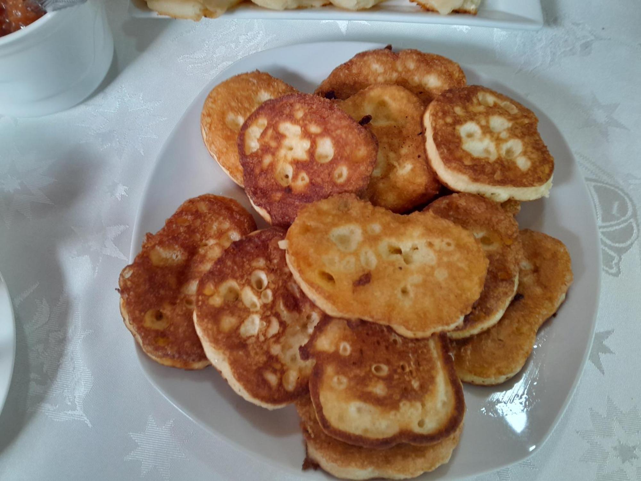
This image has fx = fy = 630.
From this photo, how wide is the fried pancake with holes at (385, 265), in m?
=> 0.057
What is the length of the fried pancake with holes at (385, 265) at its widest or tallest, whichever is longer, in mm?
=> 107
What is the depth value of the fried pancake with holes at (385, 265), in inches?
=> 13.3
